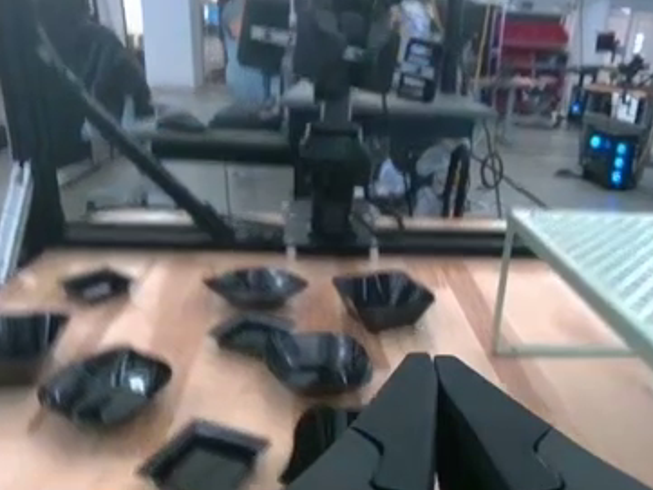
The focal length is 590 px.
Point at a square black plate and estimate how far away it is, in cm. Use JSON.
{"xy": [201, 465], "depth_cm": 37.8}
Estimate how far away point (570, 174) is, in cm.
482.4
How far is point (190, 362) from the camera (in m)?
0.509
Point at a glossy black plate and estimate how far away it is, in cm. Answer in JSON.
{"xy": [105, 386], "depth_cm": 43.2}
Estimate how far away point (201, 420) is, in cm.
41.0
